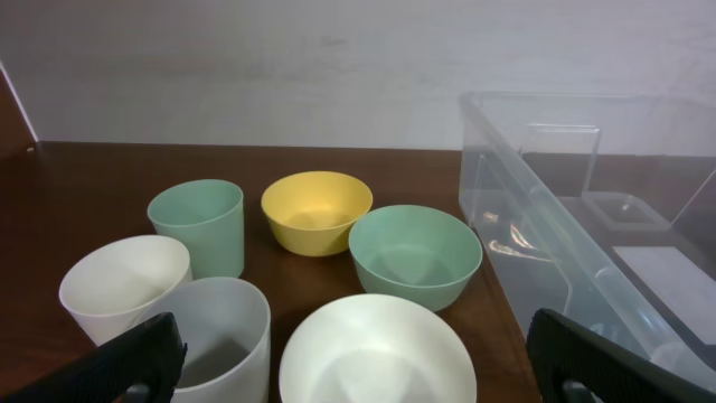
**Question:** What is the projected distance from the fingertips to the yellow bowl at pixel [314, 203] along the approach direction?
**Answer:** about 32.9 centimeters

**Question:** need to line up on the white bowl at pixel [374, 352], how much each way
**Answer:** right by 1.2 centimeters, then down by 15.0 centimeters

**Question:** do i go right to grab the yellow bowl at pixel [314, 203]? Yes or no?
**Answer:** no

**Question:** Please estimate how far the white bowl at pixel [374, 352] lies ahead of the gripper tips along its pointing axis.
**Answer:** about 12.6 centimeters

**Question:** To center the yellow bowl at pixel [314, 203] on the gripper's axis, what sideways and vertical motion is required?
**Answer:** left by 5.5 centimeters, then down by 12.5 centimeters

